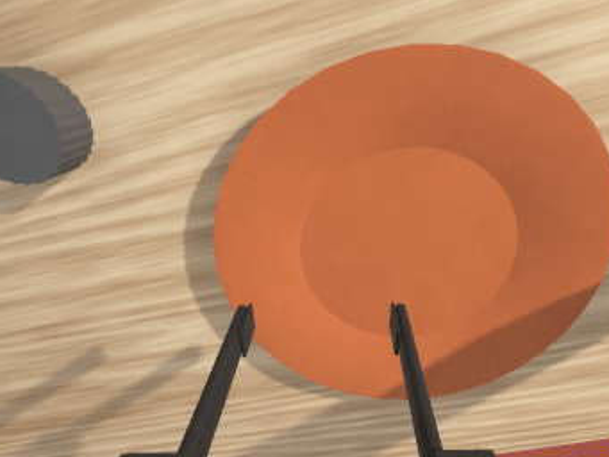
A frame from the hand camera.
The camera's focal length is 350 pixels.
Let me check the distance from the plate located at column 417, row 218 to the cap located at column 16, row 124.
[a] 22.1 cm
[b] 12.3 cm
[a]
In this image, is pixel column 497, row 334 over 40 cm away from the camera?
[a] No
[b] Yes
[a]
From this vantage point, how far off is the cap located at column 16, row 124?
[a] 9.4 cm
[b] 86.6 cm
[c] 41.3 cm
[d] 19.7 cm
[d]
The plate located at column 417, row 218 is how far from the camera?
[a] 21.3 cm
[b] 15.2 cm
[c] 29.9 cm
[a]
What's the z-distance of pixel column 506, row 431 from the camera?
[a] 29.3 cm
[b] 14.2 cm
[a]
